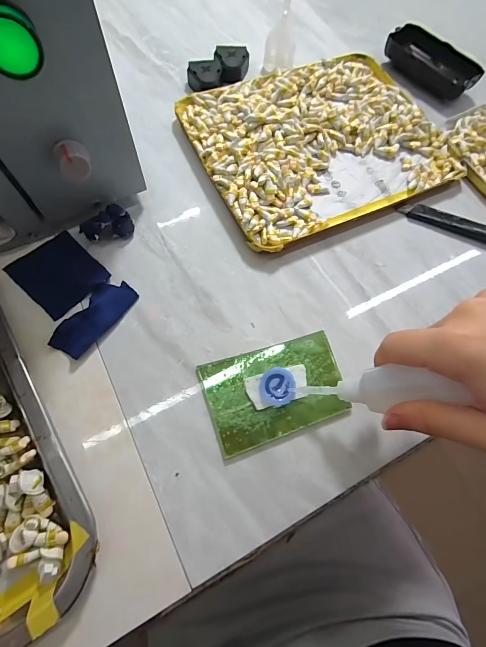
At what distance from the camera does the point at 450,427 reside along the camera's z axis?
0.159 meters

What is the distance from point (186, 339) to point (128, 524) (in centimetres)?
13.2

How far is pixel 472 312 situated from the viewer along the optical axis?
0.513 ft

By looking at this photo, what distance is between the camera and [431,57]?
382mm

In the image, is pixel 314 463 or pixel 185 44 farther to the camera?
pixel 185 44

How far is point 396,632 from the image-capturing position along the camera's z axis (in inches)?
11.34

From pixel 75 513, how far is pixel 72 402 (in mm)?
73

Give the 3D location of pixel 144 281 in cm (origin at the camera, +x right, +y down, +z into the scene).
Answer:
(-8.3, -3.5, 26.8)

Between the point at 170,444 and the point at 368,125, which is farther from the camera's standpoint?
the point at 368,125

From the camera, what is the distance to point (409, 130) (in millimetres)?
332

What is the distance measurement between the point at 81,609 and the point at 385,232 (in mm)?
366

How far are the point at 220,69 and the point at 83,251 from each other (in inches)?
9.79

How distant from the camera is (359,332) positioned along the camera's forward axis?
26.4cm

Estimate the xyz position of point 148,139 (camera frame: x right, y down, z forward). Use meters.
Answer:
(-0.095, -0.185, 0.319)

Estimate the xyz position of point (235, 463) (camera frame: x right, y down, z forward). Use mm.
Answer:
(-5, 99, 224)

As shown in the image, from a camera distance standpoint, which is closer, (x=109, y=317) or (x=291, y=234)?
(x=109, y=317)

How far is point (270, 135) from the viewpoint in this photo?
0.315m

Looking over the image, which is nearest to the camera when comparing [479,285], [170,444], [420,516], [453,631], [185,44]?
[170,444]

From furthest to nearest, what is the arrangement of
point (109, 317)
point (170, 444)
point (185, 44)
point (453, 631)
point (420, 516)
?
point (420, 516) > point (185, 44) > point (453, 631) > point (109, 317) > point (170, 444)

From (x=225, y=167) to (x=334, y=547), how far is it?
15.87 inches

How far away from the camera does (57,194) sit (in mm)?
250

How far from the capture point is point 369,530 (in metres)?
0.356

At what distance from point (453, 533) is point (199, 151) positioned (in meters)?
1.182
